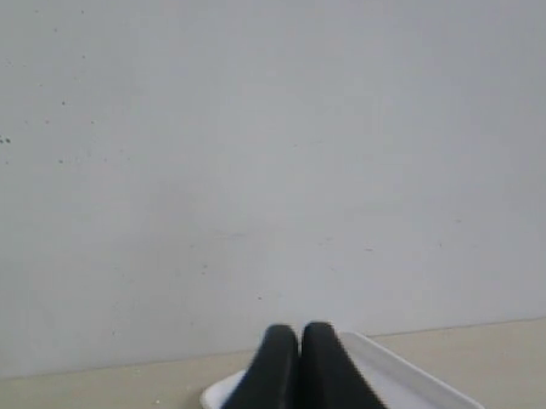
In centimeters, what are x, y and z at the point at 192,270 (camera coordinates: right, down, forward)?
(-9.5, 7.8, 71.6)

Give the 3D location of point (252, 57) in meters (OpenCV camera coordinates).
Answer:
(-0.021, -0.152, 0.622)

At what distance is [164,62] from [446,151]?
31.0 centimetres

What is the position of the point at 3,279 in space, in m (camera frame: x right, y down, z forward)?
(-0.328, 0.092, 0.754)

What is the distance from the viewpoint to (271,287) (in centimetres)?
70.5

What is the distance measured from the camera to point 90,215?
2.335 ft

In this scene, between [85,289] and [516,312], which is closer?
[516,312]

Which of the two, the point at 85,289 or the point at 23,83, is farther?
the point at 85,289

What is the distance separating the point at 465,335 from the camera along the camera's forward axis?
659mm

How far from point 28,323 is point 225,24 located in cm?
44.6

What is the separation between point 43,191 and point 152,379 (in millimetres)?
257

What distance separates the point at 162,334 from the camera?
0.749 m

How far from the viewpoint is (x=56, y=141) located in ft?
2.255

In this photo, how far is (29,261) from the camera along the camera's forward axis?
0.741m

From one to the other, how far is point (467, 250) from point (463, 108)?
6.14 inches

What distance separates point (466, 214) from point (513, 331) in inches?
5.50

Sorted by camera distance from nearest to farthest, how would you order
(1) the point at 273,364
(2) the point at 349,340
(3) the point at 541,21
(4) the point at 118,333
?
(1) the point at 273,364, (3) the point at 541,21, (2) the point at 349,340, (4) the point at 118,333

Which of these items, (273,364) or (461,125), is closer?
(273,364)

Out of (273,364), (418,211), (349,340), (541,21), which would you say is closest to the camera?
(273,364)

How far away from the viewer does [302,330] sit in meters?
0.674

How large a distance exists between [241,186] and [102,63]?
195mm

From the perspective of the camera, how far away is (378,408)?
0.085 metres

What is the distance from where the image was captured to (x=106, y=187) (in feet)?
2.288
